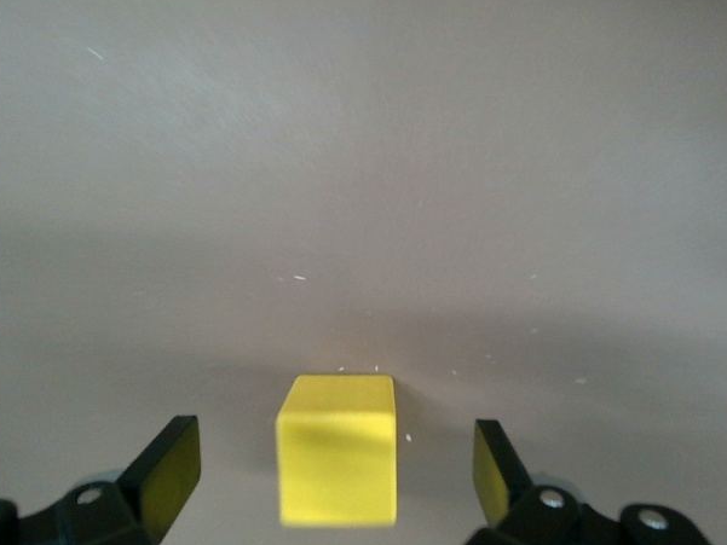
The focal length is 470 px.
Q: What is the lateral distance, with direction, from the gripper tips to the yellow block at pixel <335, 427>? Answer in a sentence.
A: It's 4 mm left.
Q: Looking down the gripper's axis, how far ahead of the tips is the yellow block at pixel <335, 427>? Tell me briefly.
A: About 29 mm, forward only.
